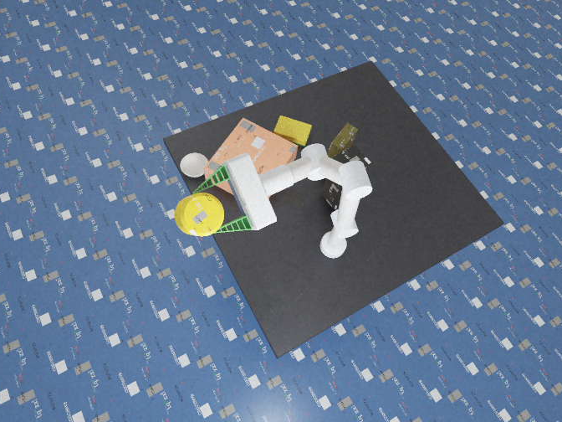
Question: Estimate the distance from the camera to the jar at (199, 214). A rough figure will do. Tell me briefly.
Answer: Maybe 73 cm.

Question: Judging from the image, how far is the spot at pixel (220, 152) from the jar at (199, 214)? A rough figure will do. Tell me briefly.
Answer: Around 49 cm.

Question: depth from camera for the bowl at (193, 164)
A rough figure will do. Answer in a sentence.
Answer: That's 124 cm.

Question: Compute the depth of the sponge at (293, 131) in camera coordinates. A rough figure will do. Tell me briefly.
Answer: Roughly 128 cm from the viewpoint.

Question: Between the spot at pixel (206, 311) and the spot at pixel (261, 158), which is nearer the lens? Answer in a sentence.
Answer: The spot at pixel (261, 158) is closest.

